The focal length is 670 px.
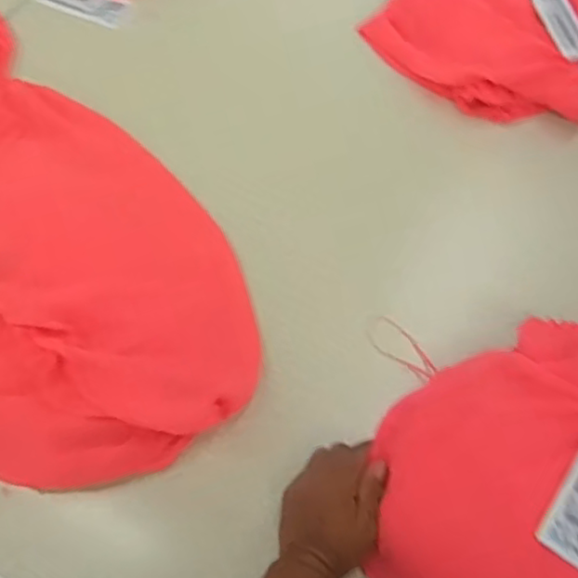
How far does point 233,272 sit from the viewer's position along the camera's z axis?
728 mm

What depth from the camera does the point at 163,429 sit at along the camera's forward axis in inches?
25.08

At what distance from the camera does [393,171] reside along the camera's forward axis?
2.520 feet

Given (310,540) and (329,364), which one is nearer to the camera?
(310,540)

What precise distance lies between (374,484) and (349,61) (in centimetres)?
49.9

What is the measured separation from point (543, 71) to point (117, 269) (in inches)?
20.62

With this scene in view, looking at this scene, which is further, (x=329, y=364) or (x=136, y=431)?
(x=329, y=364)

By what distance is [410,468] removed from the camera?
0.572 metres

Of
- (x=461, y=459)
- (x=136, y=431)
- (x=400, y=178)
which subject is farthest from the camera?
(x=400, y=178)

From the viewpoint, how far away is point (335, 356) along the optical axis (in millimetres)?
698

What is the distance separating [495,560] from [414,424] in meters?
0.125

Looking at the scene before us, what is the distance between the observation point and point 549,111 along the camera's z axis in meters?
0.758

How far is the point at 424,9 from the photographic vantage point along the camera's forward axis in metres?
0.795

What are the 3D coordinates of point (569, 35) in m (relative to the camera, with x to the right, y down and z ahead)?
(0.332, -0.299, 0.776)

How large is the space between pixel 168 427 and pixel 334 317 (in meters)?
0.205

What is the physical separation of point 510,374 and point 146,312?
0.359 meters

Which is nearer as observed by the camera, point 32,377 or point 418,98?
point 32,377

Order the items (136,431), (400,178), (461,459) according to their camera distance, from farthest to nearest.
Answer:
1. (400,178)
2. (136,431)
3. (461,459)

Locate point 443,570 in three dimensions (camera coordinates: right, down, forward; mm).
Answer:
(127, 231, 543)

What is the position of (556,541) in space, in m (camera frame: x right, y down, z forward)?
(0.210, 0.198, 0.515)

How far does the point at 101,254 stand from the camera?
0.701 m

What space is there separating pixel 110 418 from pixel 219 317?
152 millimetres

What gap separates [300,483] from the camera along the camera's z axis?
23.93 inches
